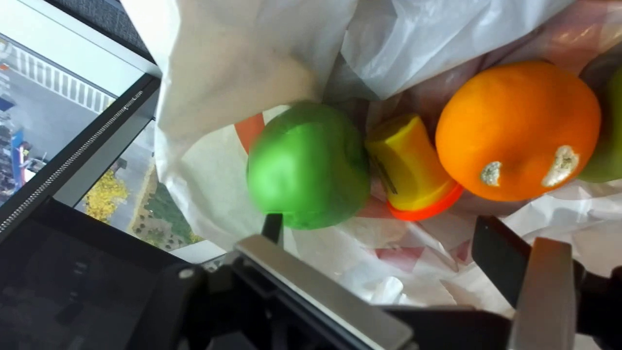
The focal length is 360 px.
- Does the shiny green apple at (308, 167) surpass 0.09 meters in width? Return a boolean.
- false
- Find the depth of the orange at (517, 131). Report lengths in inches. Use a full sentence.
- The orange at (517, 131) lies at roughly 6.5 inches from the camera.
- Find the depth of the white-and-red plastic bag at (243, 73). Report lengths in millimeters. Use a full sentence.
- Measured from the camera, the white-and-red plastic bag at (243, 73) is 173 millimeters away.
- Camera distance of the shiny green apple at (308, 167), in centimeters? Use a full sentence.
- The shiny green apple at (308, 167) lies at roughly 17.5 centimeters from the camera.
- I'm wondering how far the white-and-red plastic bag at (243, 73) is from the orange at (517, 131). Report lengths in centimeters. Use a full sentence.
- The distance from the orange at (517, 131) to the white-and-red plastic bag at (243, 73) is 13.2 centimeters.
